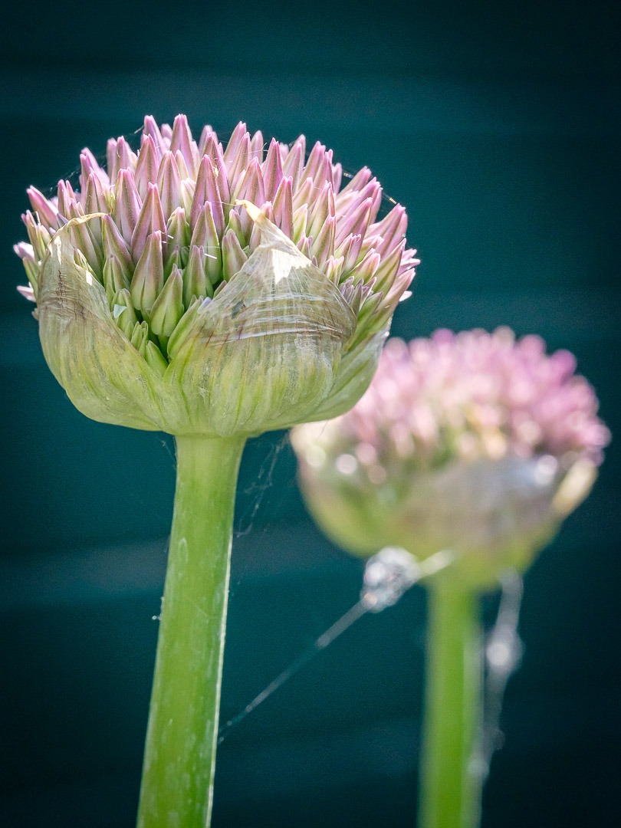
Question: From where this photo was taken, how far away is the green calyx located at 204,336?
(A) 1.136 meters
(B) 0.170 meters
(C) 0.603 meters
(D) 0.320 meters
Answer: B

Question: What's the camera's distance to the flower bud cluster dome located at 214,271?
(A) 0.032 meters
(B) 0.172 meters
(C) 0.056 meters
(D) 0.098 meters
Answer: B

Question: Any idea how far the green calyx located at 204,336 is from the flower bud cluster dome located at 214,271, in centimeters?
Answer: 1.0 centimeters.

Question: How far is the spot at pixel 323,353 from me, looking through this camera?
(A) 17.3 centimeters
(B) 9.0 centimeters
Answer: A

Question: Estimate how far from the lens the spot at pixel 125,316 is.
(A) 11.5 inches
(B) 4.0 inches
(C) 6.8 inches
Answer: C

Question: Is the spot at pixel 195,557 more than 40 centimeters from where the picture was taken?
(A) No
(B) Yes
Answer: A

